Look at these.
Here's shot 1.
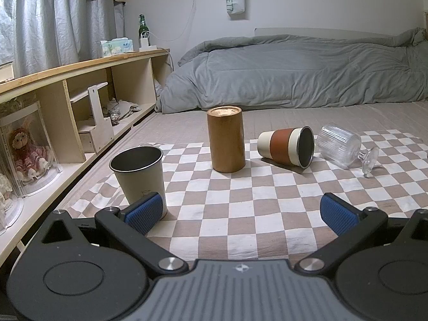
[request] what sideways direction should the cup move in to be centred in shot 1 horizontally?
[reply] left
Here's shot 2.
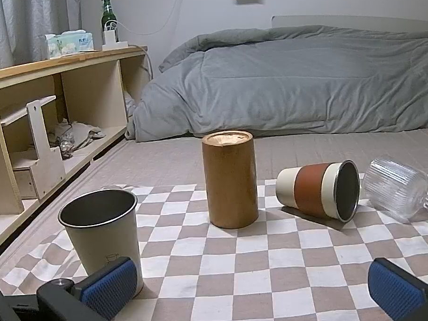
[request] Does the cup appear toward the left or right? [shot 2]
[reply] right
